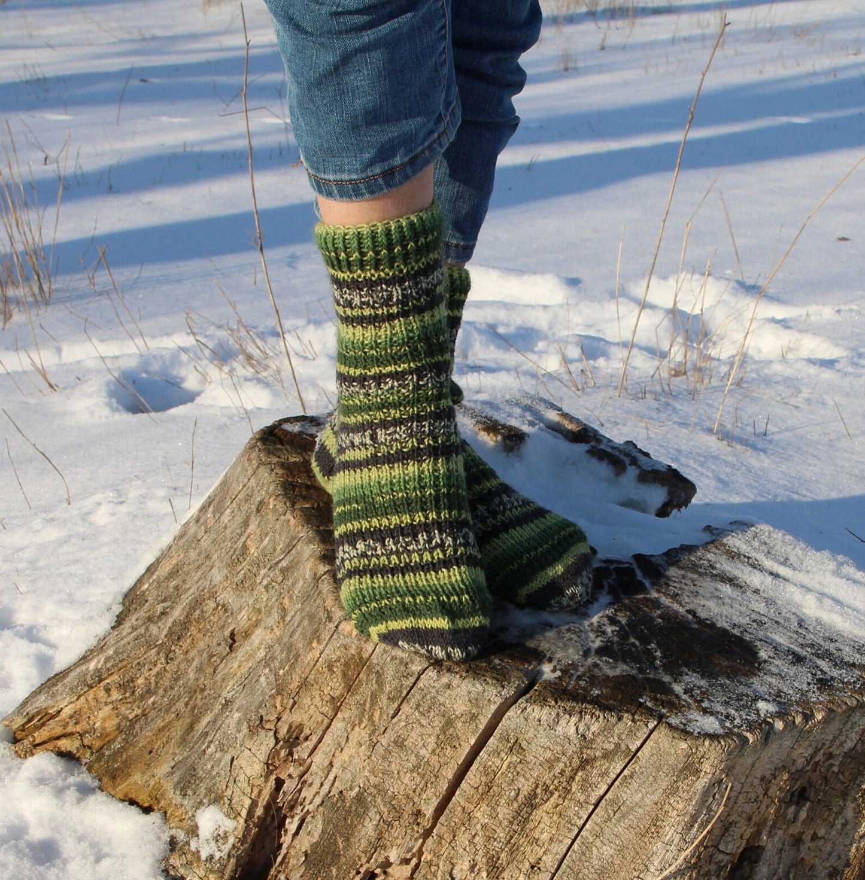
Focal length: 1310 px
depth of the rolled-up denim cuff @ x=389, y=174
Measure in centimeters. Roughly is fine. Approximately 96 centimeters.
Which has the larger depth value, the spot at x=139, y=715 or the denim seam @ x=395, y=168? I'd go with the spot at x=139, y=715.
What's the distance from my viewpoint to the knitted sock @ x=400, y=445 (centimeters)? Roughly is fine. 105 centimeters or so.
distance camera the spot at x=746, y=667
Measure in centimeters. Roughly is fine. 101 centimeters.
